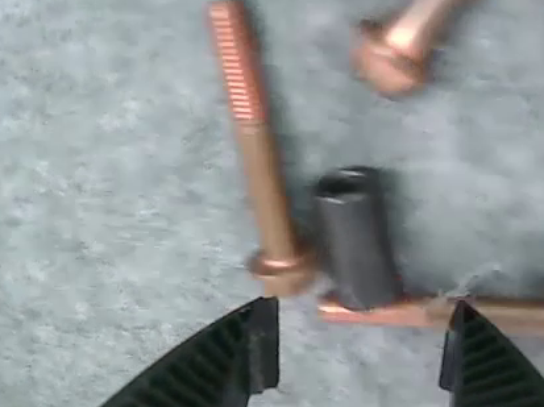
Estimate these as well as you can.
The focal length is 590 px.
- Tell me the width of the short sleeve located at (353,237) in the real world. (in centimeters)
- 1.7 cm
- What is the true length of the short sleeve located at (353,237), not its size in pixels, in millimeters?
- 38 mm
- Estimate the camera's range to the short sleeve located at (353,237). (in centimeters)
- 14.7 cm
